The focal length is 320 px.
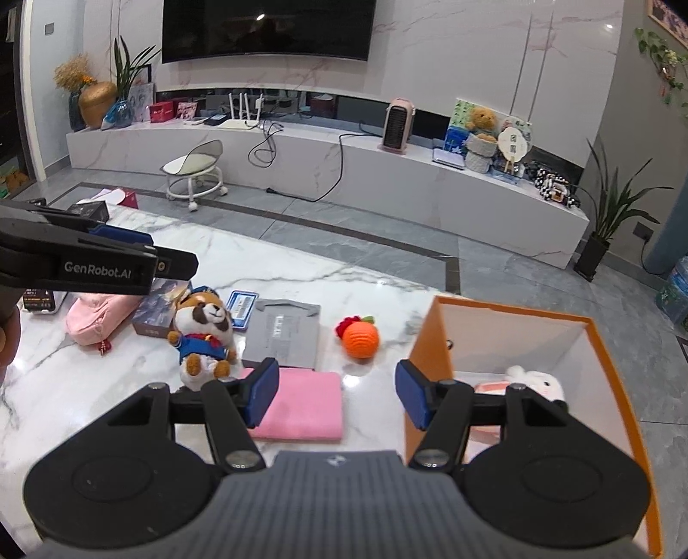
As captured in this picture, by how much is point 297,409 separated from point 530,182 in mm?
1586

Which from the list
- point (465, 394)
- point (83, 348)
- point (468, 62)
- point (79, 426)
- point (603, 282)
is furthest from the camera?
point (603, 282)

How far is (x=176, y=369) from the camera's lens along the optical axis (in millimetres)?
328

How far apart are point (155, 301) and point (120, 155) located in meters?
1.97

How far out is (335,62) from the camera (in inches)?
50.72

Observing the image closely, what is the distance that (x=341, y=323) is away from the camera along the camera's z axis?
0.38 metres

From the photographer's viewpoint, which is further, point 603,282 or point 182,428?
point 603,282

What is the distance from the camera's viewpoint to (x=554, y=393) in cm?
26.4

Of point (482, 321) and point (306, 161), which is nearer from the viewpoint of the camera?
point (482, 321)

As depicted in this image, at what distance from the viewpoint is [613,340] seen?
101.2 cm

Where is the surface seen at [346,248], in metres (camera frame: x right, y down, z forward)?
(0.031, -0.161, 1.245)

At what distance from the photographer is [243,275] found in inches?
18.00

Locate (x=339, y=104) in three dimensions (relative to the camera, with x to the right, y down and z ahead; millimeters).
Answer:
(4, -958, 1471)

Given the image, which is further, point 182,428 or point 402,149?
point 402,149

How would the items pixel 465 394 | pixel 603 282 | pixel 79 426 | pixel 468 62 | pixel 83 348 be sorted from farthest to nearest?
pixel 603 282, pixel 468 62, pixel 83 348, pixel 79 426, pixel 465 394

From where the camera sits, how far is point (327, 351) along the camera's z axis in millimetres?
375

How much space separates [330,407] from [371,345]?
0.288 feet

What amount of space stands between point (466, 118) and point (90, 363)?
5.231 ft

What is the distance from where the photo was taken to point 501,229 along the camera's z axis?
1338mm

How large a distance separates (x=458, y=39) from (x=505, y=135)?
1.662ft

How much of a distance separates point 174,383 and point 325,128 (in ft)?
4.88

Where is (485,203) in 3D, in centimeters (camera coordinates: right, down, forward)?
(65.2, -38.5, 129.0)

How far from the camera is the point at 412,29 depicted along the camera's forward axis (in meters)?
1.09
